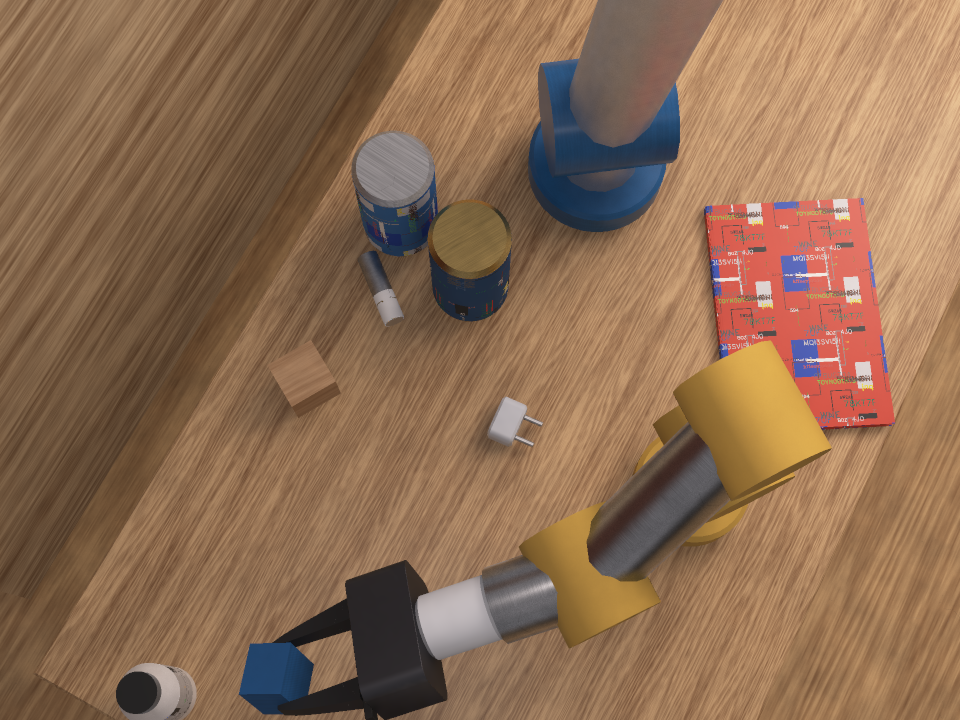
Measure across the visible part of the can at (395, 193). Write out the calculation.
Physical size ~ 6.3 cm
Edge pixels: (358, 201), (435, 185)
Size in the image = sqrt((435 - 358)**2 + (201 - 185)**2) = 79 px
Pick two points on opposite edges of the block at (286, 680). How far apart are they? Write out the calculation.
Physical size ~ 4.9 cm
Edge pixels: (244, 672), (309, 685)
Size in the image = sqrt((309 - 244)**2 + (685 - 672)**2) = 66 px
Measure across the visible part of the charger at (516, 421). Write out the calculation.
Physical size ~ 3.7 cm
Edge pixels: (507, 445), (524, 404)
Size in the image = sqrt((524 - 507)**2 + (445 - 404)**2) = 44 px
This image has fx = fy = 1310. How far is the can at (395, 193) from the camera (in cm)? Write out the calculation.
Depth = focal length * physical size / size in the image = 1310 * 6.3 / 79 = 104.5 cm
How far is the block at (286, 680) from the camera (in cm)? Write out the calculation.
Depth = focal length * physical size / size in the image = 1310 * 4.9 / 66 = 97.3 cm
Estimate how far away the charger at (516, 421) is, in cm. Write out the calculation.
Depth = focal length * physical size / size in the image = 1310 * 3.7 / 44 = 110.2 cm
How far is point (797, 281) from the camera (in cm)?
113.2
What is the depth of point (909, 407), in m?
1.857
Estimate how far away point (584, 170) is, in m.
1.050
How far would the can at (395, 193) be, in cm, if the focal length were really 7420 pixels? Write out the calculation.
Depth = focal length * physical size / size in the image = 7420 * 6.3 / 79 = 591.7 cm
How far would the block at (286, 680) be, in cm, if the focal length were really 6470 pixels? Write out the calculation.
Depth = focal length * physical size / size in the image = 6470 * 4.9 / 66 = 480.3 cm
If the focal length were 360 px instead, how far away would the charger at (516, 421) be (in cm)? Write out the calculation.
Depth = focal length * physical size / size in the image = 360 * 3.7 / 44 = 30.3 cm
